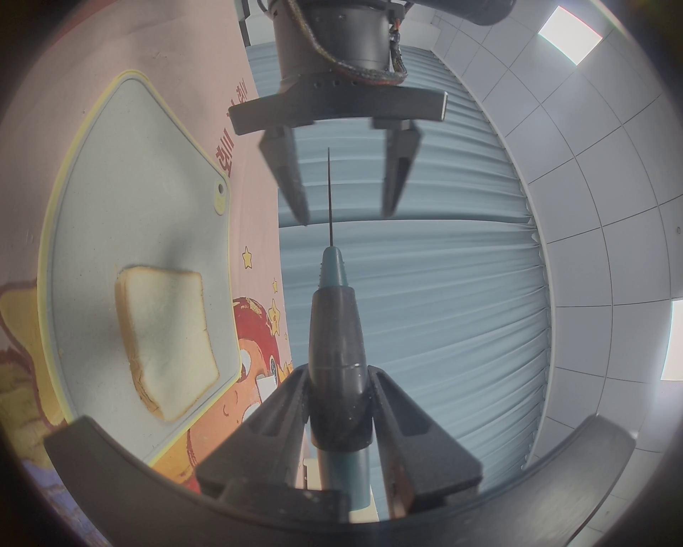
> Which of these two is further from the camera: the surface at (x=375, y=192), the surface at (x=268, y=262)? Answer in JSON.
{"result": "surface at (x=375, y=192)"}
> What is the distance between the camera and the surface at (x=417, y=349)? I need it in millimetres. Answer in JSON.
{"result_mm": 1016}
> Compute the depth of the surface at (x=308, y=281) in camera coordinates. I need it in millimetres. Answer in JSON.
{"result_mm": 1017}
